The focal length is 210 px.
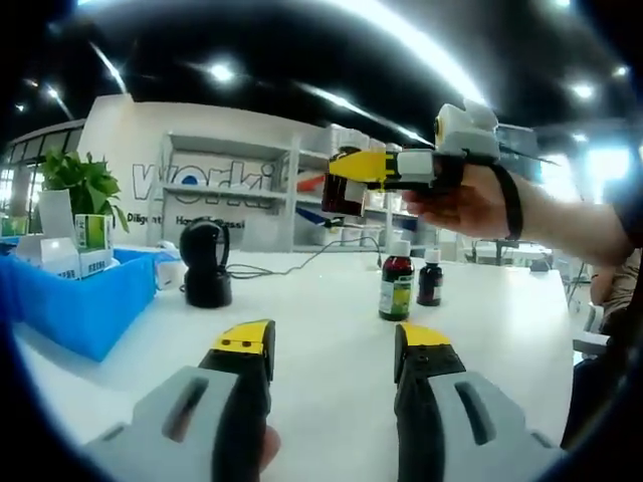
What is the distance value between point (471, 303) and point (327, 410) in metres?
0.351

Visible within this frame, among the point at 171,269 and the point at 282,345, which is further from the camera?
the point at 171,269

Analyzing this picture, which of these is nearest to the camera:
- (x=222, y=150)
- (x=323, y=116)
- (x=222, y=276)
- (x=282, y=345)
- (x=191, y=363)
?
(x=191, y=363)

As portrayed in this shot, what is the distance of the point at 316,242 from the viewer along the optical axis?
263.6 centimetres

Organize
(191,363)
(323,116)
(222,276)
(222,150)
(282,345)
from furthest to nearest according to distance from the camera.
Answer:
(323,116) > (222,150) > (222,276) > (282,345) > (191,363)

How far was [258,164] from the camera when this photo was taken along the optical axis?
2.641 meters

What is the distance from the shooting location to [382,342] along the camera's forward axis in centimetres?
21.2

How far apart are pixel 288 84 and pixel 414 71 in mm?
1796

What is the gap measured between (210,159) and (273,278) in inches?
97.19

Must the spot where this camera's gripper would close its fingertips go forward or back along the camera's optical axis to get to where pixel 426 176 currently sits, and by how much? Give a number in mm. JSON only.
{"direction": "forward", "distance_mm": 42}

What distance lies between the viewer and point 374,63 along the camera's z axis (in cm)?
211.8

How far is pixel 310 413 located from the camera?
10.4 cm

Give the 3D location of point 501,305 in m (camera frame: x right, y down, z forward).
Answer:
(0.333, 0.134, 0.284)

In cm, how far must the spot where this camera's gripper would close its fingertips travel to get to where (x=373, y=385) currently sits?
8.2

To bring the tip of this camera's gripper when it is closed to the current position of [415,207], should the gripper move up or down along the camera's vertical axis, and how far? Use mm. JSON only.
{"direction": "up", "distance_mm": 82}

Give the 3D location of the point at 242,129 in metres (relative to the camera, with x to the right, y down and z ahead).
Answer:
(-1.144, -1.453, 2.473)

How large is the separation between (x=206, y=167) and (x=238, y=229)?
91.6 cm

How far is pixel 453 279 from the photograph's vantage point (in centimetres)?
56.8

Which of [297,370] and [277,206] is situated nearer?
[297,370]

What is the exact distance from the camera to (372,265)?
0.846 m

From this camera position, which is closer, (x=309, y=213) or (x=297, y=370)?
(x=297, y=370)

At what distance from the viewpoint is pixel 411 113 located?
3.314 metres

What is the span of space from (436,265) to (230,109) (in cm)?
310.1

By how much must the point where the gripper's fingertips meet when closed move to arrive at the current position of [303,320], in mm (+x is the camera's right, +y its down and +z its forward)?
(-28, 65, 146)

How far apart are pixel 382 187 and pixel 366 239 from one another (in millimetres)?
2615

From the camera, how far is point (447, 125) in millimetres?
172

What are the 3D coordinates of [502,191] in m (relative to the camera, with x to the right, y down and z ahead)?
(0.179, -0.045, 0.157)
